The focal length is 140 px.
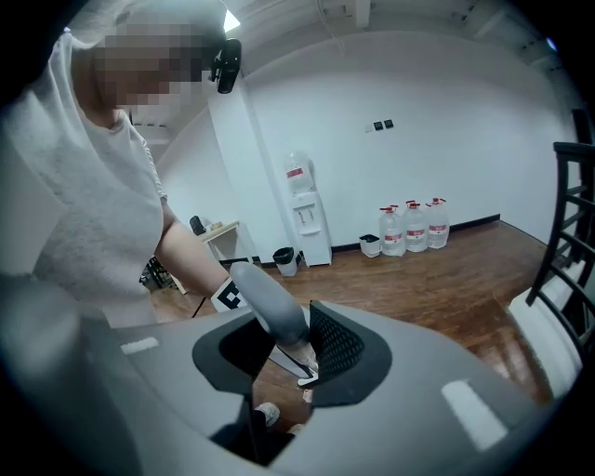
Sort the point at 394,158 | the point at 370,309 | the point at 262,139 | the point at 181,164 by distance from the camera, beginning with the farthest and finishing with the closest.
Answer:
1. the point at 181,164
2. the point at 262,139
3. the point at 394,158
4. the point at 370,309

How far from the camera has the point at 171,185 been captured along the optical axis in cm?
235.1

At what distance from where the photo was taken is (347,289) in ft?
3.825

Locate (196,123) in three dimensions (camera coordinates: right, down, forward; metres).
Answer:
(-1.598, -1.788, 1.705)

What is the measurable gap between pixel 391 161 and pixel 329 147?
2.329 feet

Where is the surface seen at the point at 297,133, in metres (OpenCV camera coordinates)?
(0.042, -1.148, 1.459)

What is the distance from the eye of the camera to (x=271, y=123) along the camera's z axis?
1482 mm

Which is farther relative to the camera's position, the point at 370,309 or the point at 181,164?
the point at 181,164

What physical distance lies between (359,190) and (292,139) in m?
0.978

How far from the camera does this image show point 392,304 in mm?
844

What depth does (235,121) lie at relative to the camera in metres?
1.391

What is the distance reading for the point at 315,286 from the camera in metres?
1.338

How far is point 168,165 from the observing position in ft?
7.199

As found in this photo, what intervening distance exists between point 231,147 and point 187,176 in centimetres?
133.3

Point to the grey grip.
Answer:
(270, 299)

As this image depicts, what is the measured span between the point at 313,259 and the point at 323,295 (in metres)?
0.520

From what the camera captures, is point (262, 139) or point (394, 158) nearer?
point (394, 158)

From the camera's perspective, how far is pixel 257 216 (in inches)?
68.30
